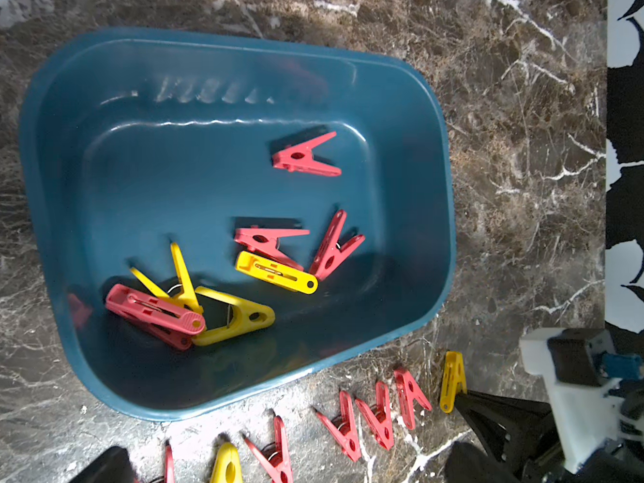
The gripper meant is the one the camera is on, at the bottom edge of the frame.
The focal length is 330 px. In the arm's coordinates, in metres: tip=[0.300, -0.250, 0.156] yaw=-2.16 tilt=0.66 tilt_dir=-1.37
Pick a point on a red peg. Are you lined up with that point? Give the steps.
Red peg: at (375, 414)
Spot straight below the gripper: (196, 362)
Gap right in the image ≈ 0.164 m
Gap up in the image ≈ -0.071 m
Image right, in the arm's axes = (cos(yaw), sin(yaw)) = (cos(-2.16), sin(-2.16)) = (-0.556, -0.831)
Image up, in the arm's axes = (-sin(yaw), cos(yaw)) = (0.831, -0.556)
Move = gap right × image right + gap up × image up = 0.164 × (-0.556, -0.831) + (-0.071) × (0.831, -0.556) = (-0.150, -0.097) m
Goal = tip + move = (0.300, -0.250) + (-0.150, -0.097) = (0.150, -0.347) m
Length of the move = √((-0.150)² + (-0.097)²) = 0.179 m
Lined up (within 0.02 m)? 0.179 ≥ 0.02, so no
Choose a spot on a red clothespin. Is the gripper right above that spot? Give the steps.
Red clothespin: at (294, 158)
Spot straight below the gripper: (196, 362)
Gap right in the image ≈ 0.077 m
Gap up in the image ≈ 0.128 m
Image right, in the arm's axes = (cos(yaw), sin(yaw)) = (cos(-2.16), sin(-2.16)) = (-0.556, -0.831)
Image up, in the arm's axes = (-sin(yaw), cos(yaw)) = (0.831, -0.556)
Move = gap right × image right + gap up × image up = 0.077 × (-0.556, -0.831) + 0.128 × (0.831, -0.556) = (0.064, -0.135) m
Goal = tip + move = (0.300, -0.250) + (0.064, -0.135) = (0.364, -0.385) m
Length of the move = √(0.064² + (-0.135)²) = 0.149 m
Lined up (within 0.02 m)? 0.149 ≥ 0.02, so no
